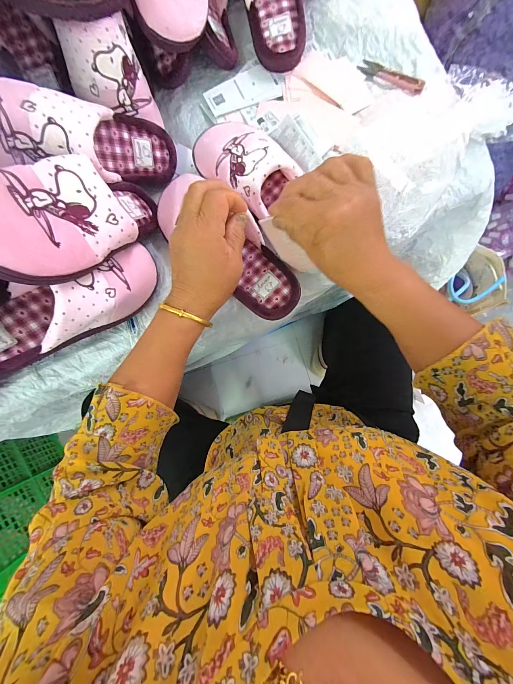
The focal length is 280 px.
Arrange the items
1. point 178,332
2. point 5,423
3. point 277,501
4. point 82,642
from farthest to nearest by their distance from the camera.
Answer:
point 5,423 → point 178,332 → point 277,501 → point 82,642

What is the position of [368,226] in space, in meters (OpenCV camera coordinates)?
(0.100, -0.103, 0.246)

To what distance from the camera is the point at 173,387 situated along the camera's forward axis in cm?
29.5

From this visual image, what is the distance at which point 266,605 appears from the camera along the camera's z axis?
0.152 m

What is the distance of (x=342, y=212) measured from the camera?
0.782ft

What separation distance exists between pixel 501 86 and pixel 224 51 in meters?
0.389

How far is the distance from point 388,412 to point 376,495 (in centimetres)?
32.7

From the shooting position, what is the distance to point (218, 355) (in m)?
0.693

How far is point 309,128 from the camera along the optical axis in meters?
0.386

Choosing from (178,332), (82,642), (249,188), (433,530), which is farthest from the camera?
(249,188)

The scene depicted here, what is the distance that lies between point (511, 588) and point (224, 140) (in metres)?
0.479

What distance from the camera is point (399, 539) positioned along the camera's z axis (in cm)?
17.9

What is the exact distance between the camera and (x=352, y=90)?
1.330ft

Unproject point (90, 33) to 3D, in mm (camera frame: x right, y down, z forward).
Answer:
(-186, -344, 307)

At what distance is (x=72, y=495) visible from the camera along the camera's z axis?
23.3 cm

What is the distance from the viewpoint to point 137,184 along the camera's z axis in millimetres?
393

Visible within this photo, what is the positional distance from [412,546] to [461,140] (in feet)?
1.542

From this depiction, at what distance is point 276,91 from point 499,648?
601 millimetres

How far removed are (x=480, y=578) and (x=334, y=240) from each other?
251mm

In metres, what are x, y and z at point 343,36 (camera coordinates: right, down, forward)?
(0.130, -0.460, 0.414)

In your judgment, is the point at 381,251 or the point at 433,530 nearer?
the point at 433,530

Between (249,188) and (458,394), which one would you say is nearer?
(458,394)

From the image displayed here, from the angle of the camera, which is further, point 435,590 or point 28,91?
point 28,91
